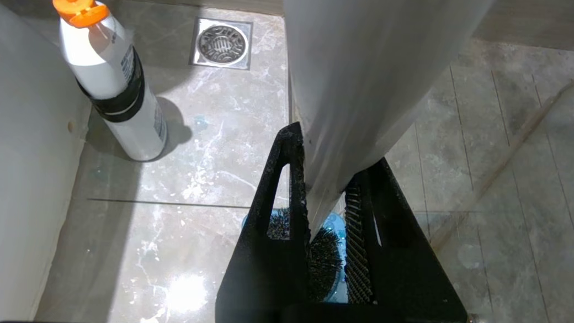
**Question:** 20 centimetres — is pixel (96, 4) closer than that to the camera? Write 1 for yes and 0 for no.
**Answer:** 0

**Question:** Does the camera see pixel (170, 21) at a greater distance than pixel (46, 243)? Write 1 for yes and 0 for no.
**Answer:** 1

**Question:** How far is pixel (46, 243) to pixel (86, 8)? I need it in cm.
**Answer:** Close to 30.2 centimetres.

**Question:** How far do you reckon pixel (499, 9) is from pixel (0, 130)? I need it in cm.
**Answer:** 74.2 centimetres

**Question:** Of pixel (0, 130) and pixel (213, 154), which is a longer way from the camera?
**Answer:** That would be pixel (213, 154).

**Question:** Please estimate how far pixel (96, 4) lies from pixel (170, 21). I need it in cm.
**Answer:** Straight line: 33.8 centimetres.

**Question:** distance from camera to pixel (86, 8)? I need it in cm.
**Answer:** Pixel (86, 8) sits about 28.5 centimetres away.

**Question:** Checking: how far is pixel (499, 9) from my camera right now? I need it in cm.
**Answer:** Looks like 61.2 centimetres.

